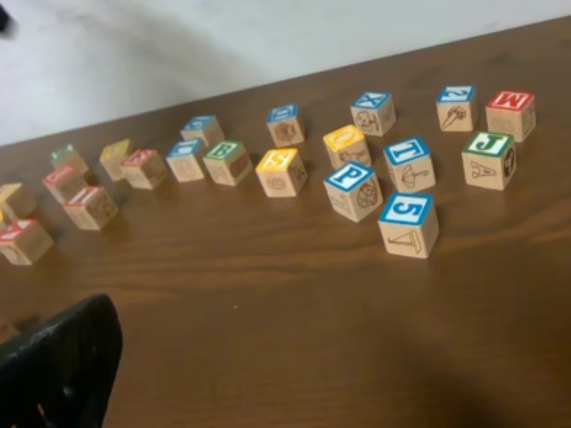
Does the red-rimmed cube at pixel 25,240 sit on the left-hand side of the gripper in this picture? -> Yes.
fingers to the block at pixel 407,217 how far -> 211 mm.
how far forward along the tool axis is the red-rimmed cube at pixel 25,240 relative to the finger tips -> 275 mm.
